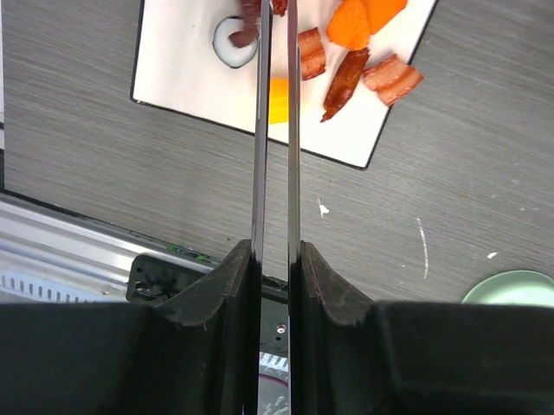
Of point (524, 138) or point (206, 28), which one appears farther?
point (524, 138)

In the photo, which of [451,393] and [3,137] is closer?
[451,393]

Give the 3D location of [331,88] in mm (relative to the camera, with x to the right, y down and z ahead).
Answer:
(44, -98, 274)

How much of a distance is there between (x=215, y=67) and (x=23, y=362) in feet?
0.913

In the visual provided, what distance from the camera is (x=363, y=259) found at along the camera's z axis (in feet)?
1.216

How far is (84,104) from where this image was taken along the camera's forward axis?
310 mm

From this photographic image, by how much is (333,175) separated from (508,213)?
181mm

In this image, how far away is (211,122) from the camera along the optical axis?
0.967 feet

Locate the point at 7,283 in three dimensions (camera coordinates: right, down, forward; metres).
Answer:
(-0.327, 0.090, 0.406)

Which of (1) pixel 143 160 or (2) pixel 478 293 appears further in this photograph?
(2) pixel 478 293

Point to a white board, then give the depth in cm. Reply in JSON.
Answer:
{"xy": [190, 78], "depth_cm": 27.8}

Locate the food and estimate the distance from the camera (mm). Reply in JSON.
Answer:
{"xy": [351, 55], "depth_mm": 258}

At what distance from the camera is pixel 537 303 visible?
355 mm

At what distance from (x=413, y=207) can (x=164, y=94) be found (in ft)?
0.839

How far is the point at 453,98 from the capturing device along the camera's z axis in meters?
0.292

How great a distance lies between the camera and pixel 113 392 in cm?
3.0

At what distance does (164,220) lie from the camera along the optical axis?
0.360m

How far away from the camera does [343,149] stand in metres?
0.294

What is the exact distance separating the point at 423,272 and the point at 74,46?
407 mm
